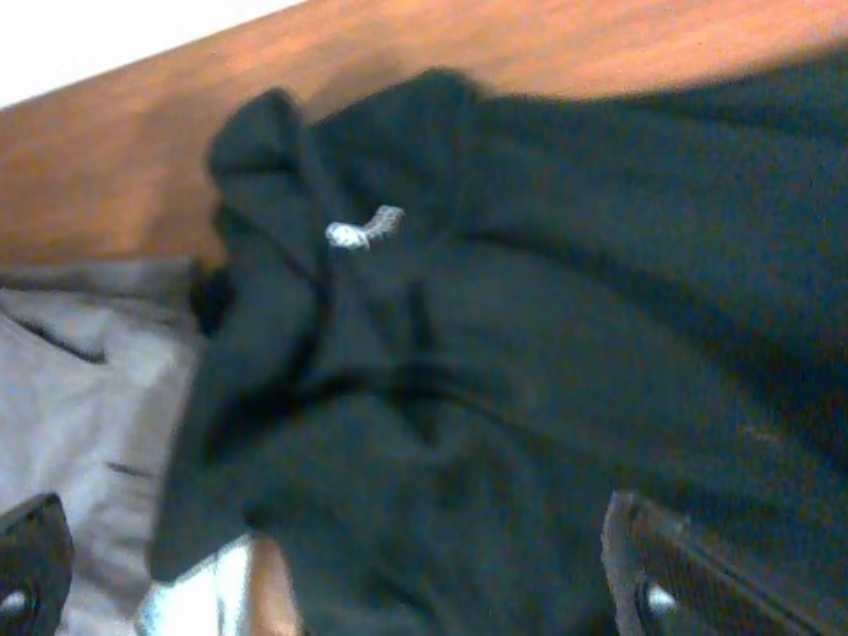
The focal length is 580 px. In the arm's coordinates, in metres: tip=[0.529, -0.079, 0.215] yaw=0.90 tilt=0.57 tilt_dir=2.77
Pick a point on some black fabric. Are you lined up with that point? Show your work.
Black fabric: pixel (615, 324)
Spot straight below the gripper: (410, 419)
Error right in the picture ≈ 0.100 m
Error up in the picture ≈ 0.049 m
Picture right, in the arm's axes = (cos(yaw), sin(yaw)) = (cos(0.90), sin(0.90)) = (0.622, 0.783)
Picture up, in the arm's axes = (-sin(yaw), cos(yaw)) = (-0.783, 0.622)
Move = error right × picture right + error up × picture up = 0.100 × (0.622, 0.783) + 0.049 × (-0.783, 0.622) = (0.024, 0.109) m
Goal = tip + move = (0.529, -0.079) + (0.024, 0.109) = (0.553, 0.030) m
Distance to move = √(0.024² + 0.109²) = 0.112 m
Lined up (within 0.02 m)? 0.112 ≥ 0.02, so no
